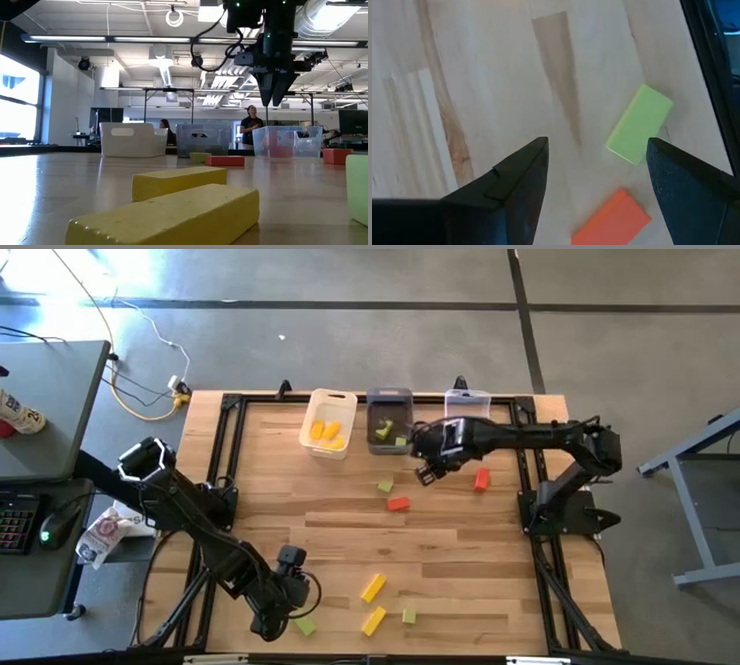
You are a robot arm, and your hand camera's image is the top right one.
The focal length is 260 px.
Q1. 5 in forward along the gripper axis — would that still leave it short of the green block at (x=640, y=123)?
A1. No

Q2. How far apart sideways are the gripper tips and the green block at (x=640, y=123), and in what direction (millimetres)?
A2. Right 40 mm

